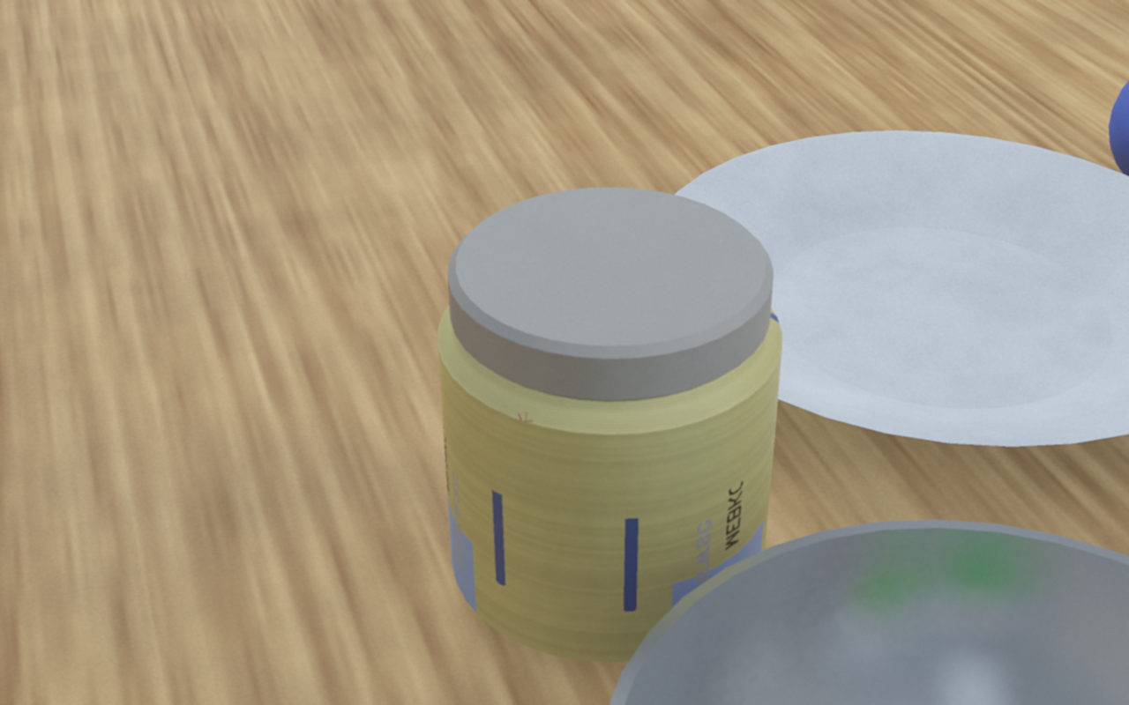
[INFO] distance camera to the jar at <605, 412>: 34.2cm.
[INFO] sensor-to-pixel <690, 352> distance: 33.8cm.
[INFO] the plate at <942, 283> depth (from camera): 53.1cm.
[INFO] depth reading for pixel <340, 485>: 44.9cm.
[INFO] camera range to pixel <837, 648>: 36.1cm.
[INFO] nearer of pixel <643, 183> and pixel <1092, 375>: Pixel <1092, 375>.
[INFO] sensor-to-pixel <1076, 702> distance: 35.5cm.
